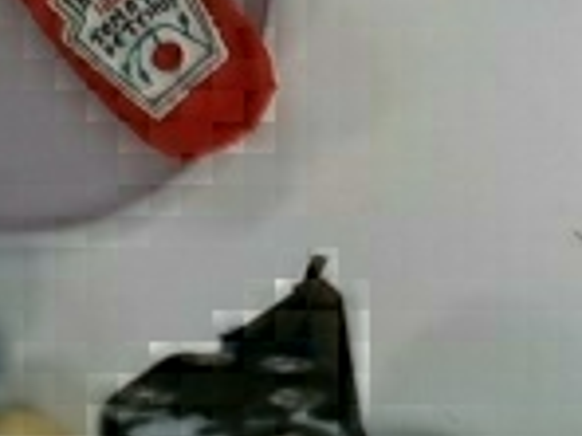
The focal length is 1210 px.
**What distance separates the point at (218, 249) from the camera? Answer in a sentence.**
Seen from the camera, the point at (218, 249) lies at a depth of 22 in.

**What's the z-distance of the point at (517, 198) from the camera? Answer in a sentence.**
The camera sees the point at (517, 198) at a depth of 23 in.

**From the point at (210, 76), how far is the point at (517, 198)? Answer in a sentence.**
Between the point at (210, 76) and the point at (517, 198), the distance is 7 in.

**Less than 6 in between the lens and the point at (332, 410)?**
Yes.

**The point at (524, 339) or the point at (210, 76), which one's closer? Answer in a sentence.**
Of the point at (210, 76) and the point at (524, 339), the shallower in depth is the point at (210, 76).

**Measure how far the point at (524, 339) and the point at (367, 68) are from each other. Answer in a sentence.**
The segment joining the point at (524, 339) and the point at (367, 68) has a length of 6 in.

